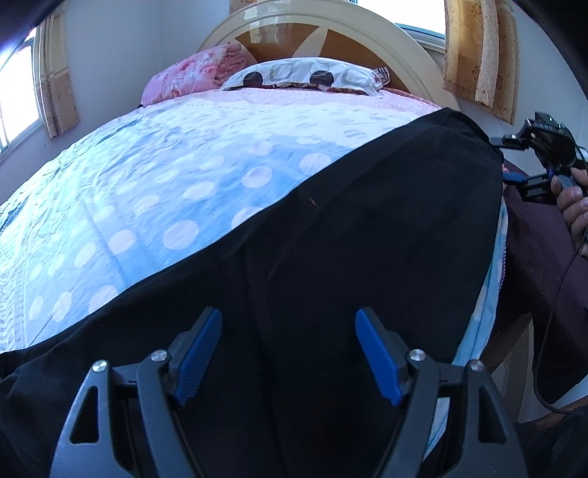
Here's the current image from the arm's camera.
Prompt: In this image, which is closer: point [410, 306] or the black pants at [368, 228]?
Response: point [410, 306]

Prompt: In this image, which is closer: the spotted pillow at [301, 79] or the bed at [154, 191]?
Response: the bed

Prompt: In this image, which is closer: point [338, 176] or point [386, 285]?
Response: point [386, 285]

Prompt: In this image, which is closer: point [196, 375] or point [147, 248]?
Response: point [196, 375]

Prompt: Could you estimate how far point [461, 254] is from the camera, in mm?
Response: 122 millimetres

Prompt: Could you estimate how far point [347, 236] is from the camera, in mm?
Response: 138 millimetres

